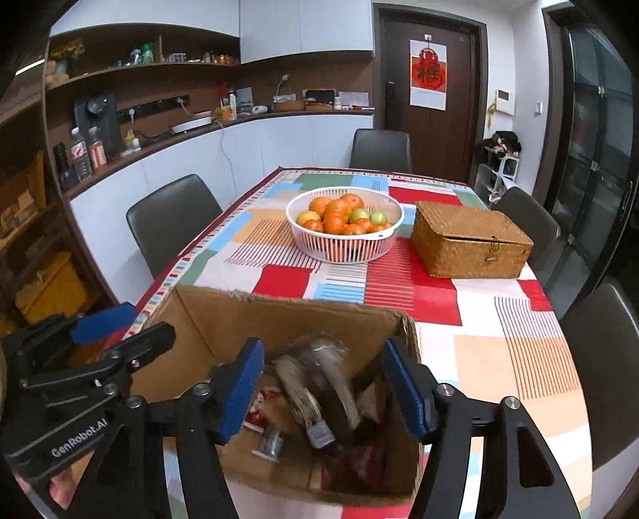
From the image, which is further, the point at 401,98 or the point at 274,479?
the point at 401,98

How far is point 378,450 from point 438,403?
16.4 centimetres

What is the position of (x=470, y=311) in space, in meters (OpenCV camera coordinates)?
(0.258, 0.063, 0.373)

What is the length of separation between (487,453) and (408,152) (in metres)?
1.650

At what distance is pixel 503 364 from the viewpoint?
0.937 ft

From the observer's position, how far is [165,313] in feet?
0.683

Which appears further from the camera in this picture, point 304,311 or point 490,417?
point 304,311

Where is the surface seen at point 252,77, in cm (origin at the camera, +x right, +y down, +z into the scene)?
(-62.2, -175.0, 158.9)

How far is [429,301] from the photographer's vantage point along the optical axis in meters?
0.396

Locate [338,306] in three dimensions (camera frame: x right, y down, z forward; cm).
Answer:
(1.3, 2.5, 20.0)

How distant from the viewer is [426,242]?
456 mm

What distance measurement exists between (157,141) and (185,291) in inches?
54.29

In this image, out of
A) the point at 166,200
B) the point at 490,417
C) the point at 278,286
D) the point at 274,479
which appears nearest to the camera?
the point at 490,417

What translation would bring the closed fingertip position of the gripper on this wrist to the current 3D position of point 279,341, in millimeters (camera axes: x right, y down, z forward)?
(-45, 31, 111)

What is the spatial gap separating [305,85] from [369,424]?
2.227 metres

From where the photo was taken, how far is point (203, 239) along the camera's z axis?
570mm

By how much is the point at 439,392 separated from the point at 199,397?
0.082 meters

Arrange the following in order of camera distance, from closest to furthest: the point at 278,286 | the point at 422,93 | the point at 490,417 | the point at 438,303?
the point at 490,417, the point at 438,303, the point at 278,286, the point at 422,93

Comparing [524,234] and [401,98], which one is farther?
[401,98]

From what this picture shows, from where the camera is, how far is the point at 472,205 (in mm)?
736

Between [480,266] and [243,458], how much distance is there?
1.655ft

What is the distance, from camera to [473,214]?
0.459 m

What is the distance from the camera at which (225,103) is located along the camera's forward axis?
4.325 feet

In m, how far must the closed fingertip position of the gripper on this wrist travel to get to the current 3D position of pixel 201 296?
0.152

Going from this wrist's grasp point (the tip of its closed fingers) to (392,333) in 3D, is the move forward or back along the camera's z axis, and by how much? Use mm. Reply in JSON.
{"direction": "forward", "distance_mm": 76}

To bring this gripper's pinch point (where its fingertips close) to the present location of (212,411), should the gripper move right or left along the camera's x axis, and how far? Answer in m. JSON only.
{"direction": "left", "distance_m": 0.037}

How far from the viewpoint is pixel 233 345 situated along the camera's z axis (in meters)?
0.266
